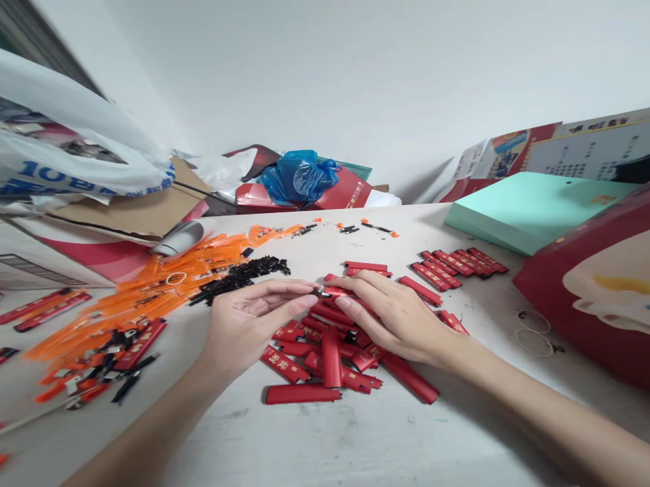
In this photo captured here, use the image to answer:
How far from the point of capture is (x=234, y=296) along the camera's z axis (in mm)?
211

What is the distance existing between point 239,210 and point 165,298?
52.6 cm

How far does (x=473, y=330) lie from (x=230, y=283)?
377 mm

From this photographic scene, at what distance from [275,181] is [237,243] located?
1.351 ft

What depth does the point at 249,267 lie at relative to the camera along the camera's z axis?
0.404 meters

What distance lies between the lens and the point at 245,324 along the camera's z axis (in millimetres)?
198

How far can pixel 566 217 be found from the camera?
0.353m

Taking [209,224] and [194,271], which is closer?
[194,271]

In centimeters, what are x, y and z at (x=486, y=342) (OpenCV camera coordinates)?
(21.2, 17.4, 26.7)

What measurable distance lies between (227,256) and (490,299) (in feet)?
1.528

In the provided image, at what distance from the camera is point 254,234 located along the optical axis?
49.2 centimetres

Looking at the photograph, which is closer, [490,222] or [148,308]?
[148,308]

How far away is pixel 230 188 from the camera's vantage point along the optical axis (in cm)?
75.2

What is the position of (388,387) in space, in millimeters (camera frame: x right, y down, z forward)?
(72, 218, 241)

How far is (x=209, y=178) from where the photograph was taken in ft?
2.365

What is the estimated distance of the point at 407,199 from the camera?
1.288m

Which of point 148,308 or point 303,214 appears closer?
point 148,308

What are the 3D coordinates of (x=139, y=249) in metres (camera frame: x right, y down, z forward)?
(-0.323, 0.014, 0.403)

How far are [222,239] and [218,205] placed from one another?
1.408 ft

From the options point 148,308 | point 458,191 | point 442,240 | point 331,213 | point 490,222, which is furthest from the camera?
point 458,191

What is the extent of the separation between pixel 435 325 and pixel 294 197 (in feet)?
2.194

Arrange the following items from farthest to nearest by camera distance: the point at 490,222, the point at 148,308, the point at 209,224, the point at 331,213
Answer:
the point at 331,213 > the point at 209,224 > the point at 490,222 > the point at 148,308

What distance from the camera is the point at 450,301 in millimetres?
317
